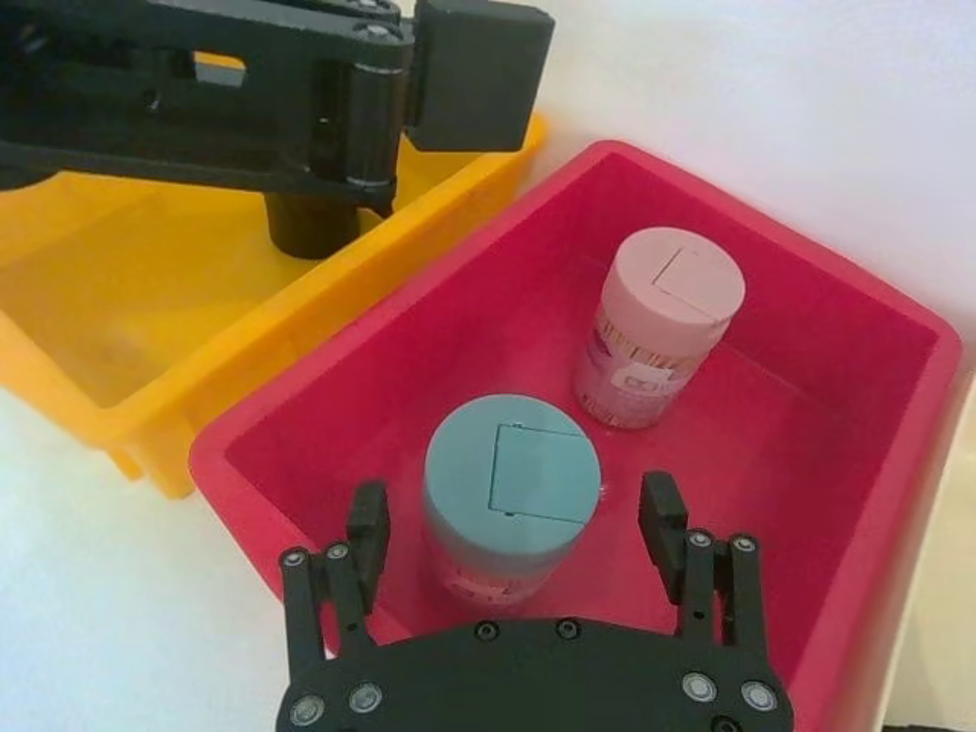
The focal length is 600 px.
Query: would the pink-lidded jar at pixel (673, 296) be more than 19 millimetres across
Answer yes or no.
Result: Yes
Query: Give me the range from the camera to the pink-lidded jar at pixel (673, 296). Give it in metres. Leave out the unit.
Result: 0.217
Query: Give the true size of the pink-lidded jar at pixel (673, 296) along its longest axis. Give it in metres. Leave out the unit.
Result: 0.090
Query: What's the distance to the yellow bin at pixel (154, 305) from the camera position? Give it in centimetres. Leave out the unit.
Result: 28.7
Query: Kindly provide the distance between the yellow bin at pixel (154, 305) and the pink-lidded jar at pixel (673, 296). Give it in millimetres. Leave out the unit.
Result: 238
